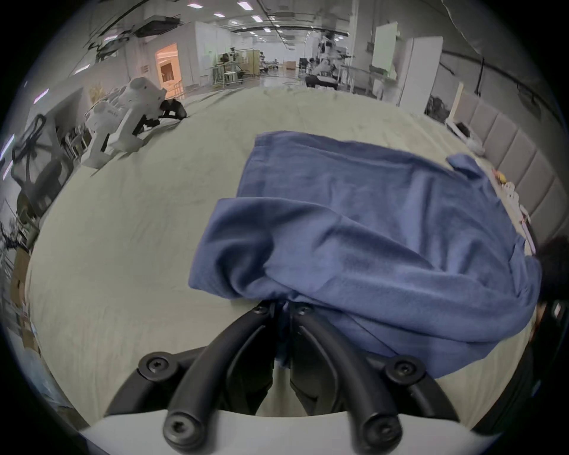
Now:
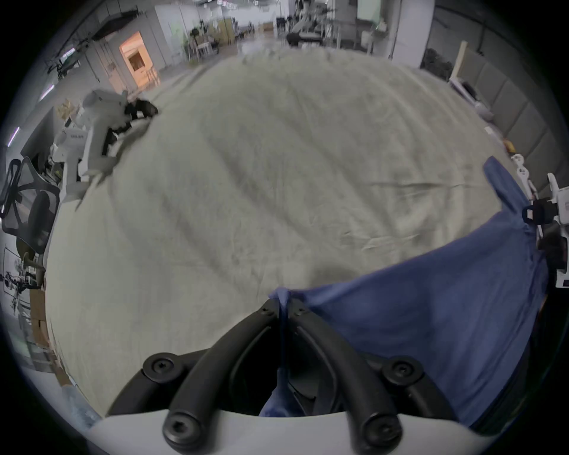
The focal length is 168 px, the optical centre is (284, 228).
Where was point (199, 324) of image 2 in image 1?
[186, 266]
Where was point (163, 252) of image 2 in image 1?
[172, 207]
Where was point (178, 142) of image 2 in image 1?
[203, 139]
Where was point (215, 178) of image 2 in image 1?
[232, 163]
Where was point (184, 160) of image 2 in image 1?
[207, 150]
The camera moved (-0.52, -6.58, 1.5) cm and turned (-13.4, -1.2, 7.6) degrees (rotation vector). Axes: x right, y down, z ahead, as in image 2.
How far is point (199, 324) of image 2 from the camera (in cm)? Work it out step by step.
Same point in image 1: (186, 266)
Lens distortion: too large to triangulate
Estimated depth: about 11.1 cm
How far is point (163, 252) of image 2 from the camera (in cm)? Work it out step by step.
Same point in image 1: (172, 207)
Lens distortion: too large to triangulate
Estimated depth: about 13.7 cm
